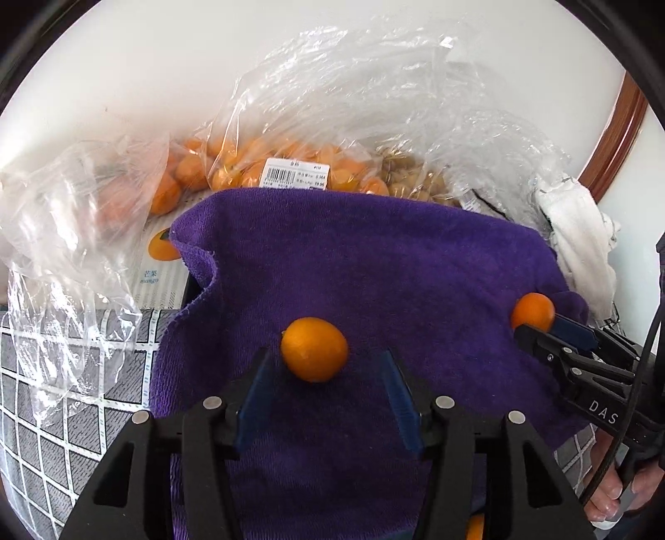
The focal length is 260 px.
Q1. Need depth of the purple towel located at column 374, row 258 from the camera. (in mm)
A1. Looks like 190 millimeters.

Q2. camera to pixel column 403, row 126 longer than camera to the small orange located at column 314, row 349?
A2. yes

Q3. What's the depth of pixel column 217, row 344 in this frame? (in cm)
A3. Roughly 12.7 centimeters from the viewpoint.

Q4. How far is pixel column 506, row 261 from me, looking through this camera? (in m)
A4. Roughly 0.218 meters from the viewpoint.

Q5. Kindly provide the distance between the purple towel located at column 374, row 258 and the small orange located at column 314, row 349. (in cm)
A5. I'd say 9.7 centimeters.

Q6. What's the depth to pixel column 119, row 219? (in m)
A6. The camera is 0.128 meters from pixel column 119, row 219.

